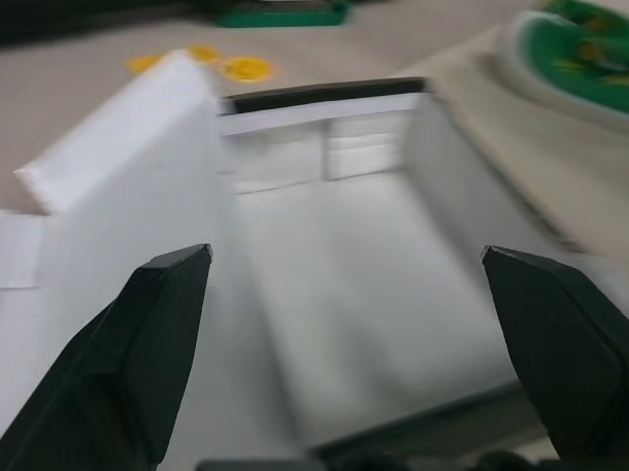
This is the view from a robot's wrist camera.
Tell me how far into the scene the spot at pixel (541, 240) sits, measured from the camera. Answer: 6.7 inches
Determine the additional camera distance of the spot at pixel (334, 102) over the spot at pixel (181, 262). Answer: 5.7 inches
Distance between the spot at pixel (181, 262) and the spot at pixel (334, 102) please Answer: 6.7 inches
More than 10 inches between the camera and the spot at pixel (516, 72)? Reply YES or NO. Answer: YES
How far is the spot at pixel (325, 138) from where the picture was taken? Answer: 9.5 inches
